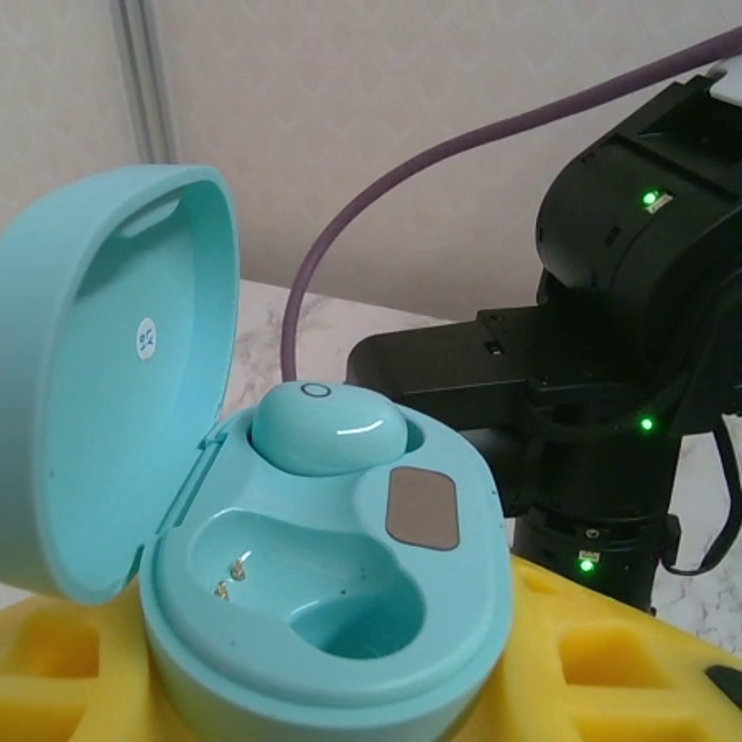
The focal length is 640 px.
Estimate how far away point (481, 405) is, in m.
0.202
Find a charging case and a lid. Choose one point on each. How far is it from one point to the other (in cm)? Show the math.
Charging case: at (328, 616), depth ≈ 7.7 cm
Lid: at (89, 362), depth ≈ 8.5 cm
Offset across the image ≈ 4.4 cm
Depth offset = 8.5 - 7.7 = 0.8 cm
Total distance = sqrt(offset across the image^2 + depth offset^2) = sqrt(4.4^2 + 0.8^2) = 4.5 cm
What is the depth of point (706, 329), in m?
0.172
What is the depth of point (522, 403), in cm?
20.3
